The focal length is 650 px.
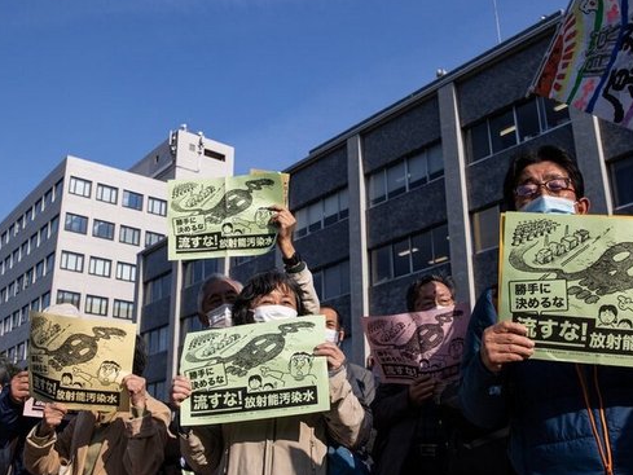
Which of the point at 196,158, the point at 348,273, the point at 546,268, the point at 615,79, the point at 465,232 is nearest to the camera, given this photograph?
the point at 546,268

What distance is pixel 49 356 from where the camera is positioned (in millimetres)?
3333

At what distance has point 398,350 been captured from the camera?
3.39 m

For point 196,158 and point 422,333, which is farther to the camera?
point 196,158

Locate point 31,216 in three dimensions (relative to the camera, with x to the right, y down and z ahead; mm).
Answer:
(-27746, -1990, 64530)

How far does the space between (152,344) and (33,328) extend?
115 feet

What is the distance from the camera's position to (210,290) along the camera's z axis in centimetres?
439

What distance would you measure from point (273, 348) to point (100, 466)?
1308mm

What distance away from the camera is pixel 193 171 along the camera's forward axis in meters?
66.5

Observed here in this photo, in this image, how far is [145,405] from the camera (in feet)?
11.3

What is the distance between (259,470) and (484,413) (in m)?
1.12

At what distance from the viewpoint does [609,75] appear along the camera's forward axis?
4152 millimetres

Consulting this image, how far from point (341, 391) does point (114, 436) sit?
1.46 m

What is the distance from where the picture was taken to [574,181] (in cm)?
253

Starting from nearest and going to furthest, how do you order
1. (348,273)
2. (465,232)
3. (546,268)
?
(546,268) < (465,232) < (348,273)

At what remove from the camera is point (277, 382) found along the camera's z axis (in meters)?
2.79

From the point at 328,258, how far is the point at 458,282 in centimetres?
716

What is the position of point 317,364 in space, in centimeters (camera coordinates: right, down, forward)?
(1, 55, 278)

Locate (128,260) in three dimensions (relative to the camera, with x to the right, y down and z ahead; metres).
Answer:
(-17.08, 2.15, 59.76)

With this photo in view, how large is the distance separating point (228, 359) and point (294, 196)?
1000 inches

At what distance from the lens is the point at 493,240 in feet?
64.4

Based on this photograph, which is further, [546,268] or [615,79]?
[615,79]
